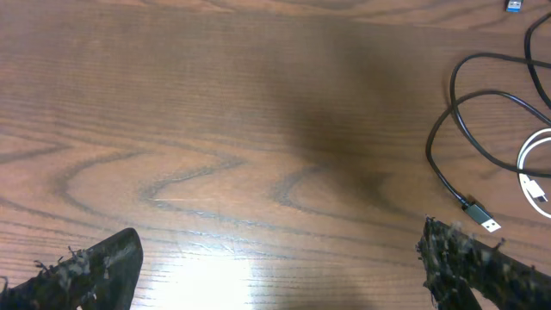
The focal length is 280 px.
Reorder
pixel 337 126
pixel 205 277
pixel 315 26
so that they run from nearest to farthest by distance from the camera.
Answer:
pixel 205 277 → pixel 337 126 → pixel 315 26

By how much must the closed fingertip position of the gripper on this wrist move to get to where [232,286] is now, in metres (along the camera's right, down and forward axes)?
(-0.040, 0.097, 0.182)

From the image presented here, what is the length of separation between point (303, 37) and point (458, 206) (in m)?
0.254

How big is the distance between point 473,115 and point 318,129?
178 millimetres

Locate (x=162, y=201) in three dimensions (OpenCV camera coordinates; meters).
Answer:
(-0.116, 0.050, 0.292)

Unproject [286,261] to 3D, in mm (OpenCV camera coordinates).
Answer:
(13, 109, 282)

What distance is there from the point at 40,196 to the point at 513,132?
1.708 feet

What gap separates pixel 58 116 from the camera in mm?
309

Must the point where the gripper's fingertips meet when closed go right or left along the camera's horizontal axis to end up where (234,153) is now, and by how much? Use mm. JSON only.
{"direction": "left", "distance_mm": 41}

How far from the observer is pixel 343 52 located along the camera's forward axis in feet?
1.073

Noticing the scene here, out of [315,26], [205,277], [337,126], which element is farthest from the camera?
[315,26]

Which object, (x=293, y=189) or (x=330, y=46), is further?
(x=330, y=46)

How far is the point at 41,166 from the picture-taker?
0.298 m

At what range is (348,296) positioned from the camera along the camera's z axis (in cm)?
27.6

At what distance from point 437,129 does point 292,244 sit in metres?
0.205

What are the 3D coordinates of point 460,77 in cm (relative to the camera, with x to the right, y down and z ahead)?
(21.8, -8.8, 32.2)

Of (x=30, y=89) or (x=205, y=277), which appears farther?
(x=30, y=89)

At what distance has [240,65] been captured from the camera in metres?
0.322

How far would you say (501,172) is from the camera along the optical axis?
0.301 m

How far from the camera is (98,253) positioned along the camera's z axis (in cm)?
7.6

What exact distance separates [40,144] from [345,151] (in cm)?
33.4

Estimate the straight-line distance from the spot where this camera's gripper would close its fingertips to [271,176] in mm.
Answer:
204

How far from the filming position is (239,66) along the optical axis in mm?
322

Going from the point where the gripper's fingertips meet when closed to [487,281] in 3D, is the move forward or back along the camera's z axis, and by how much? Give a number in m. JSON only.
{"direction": "back", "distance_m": 0.030}

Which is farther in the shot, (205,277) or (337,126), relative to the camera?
(337,126)

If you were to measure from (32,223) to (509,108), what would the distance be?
53.5 centimetres

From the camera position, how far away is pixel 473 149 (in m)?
0.306
